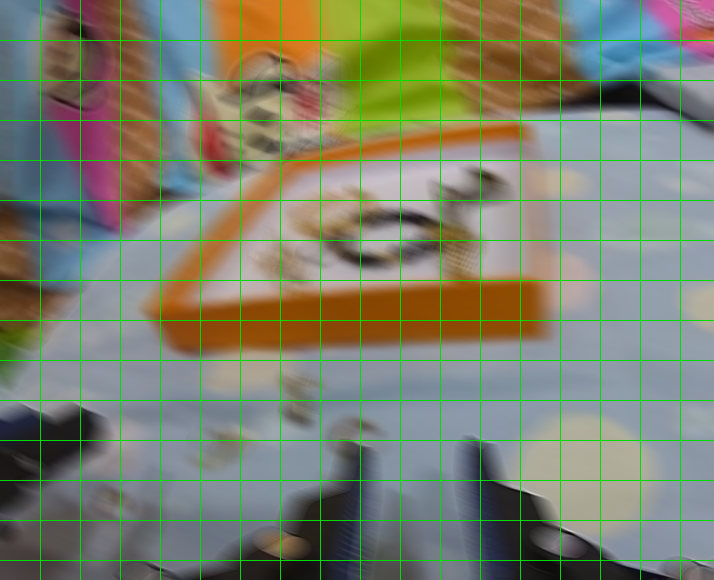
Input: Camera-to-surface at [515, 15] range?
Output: The surface at [515, 15] sits about 0.444 m away.
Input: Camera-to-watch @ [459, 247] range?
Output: That's 0.236 m.
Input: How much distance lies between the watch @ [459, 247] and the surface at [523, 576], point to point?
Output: About 0.190 m.
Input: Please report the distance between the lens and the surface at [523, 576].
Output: Roughly 0.062 m.
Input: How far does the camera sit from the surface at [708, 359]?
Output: That's 0.137 m.
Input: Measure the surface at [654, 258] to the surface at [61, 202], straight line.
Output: I'd say 0.717 m.
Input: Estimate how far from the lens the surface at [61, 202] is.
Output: The depth is 0.574 m.
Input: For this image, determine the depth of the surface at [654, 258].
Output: I'd say 0.193 m.
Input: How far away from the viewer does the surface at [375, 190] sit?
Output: Looks like 0.345 m.
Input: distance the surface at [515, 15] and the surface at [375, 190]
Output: Straight line: 0.316 m.
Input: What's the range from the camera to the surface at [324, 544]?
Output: Its depth is about 0.075 m.
